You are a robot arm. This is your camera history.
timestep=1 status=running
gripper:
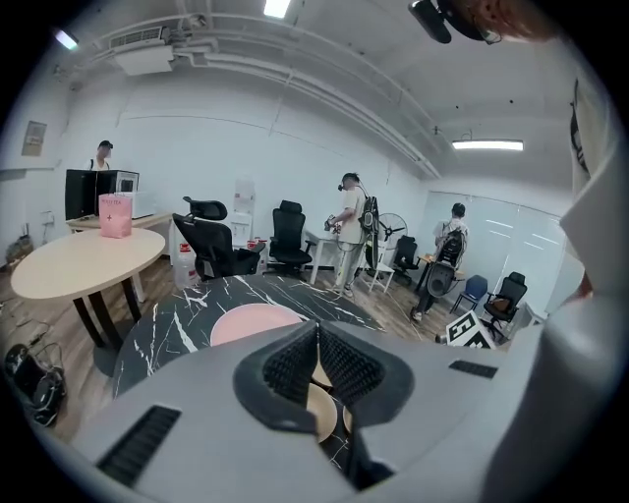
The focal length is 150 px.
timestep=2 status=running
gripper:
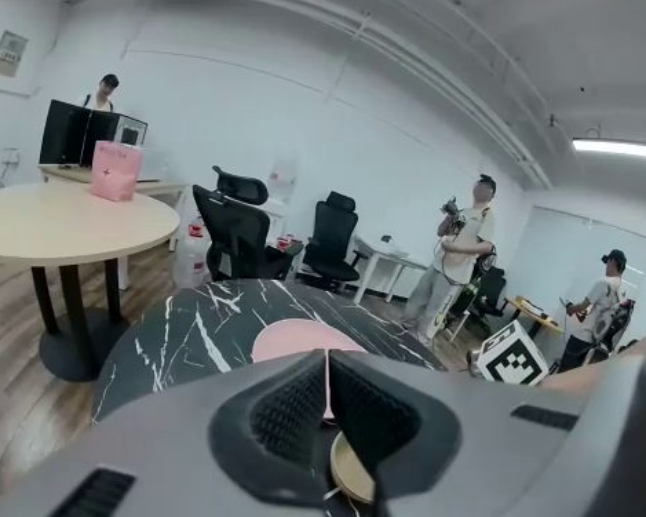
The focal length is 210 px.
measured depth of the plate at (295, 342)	0.45 metres
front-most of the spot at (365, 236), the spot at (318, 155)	The spot at (318, 155)
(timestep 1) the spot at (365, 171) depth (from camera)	2.53 metres
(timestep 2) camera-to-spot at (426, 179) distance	2.40 metres
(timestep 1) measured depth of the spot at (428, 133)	2.11 metres
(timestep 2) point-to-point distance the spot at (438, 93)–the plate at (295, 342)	3.26 metres
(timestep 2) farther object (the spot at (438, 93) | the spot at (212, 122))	The spot at (438, 93)
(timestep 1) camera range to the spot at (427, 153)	2.70 metres
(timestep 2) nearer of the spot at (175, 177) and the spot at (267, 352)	The spot at (267, 352)
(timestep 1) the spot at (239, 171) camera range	1.76 metres
